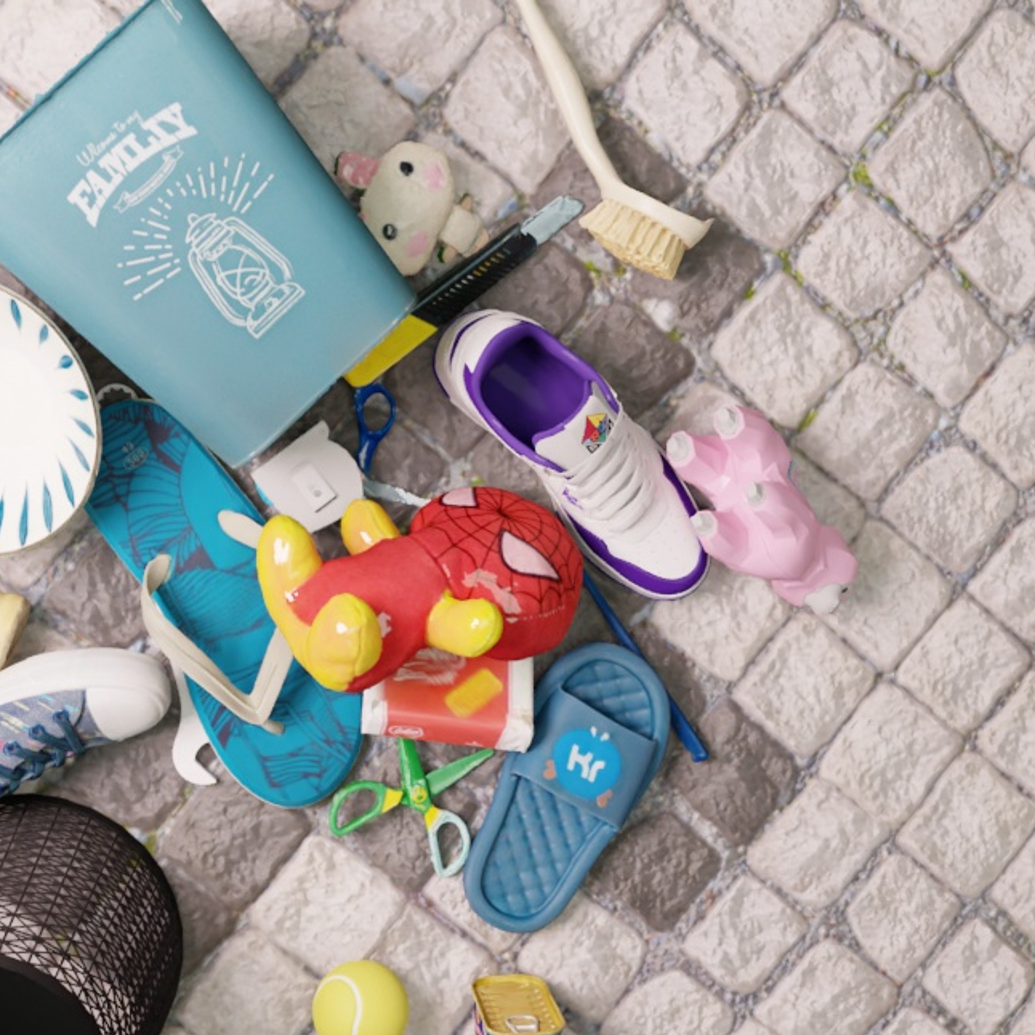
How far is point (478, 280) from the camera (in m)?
0.97
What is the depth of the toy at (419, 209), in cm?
95.8
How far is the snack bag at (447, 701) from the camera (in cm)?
97.9
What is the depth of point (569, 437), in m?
0.91
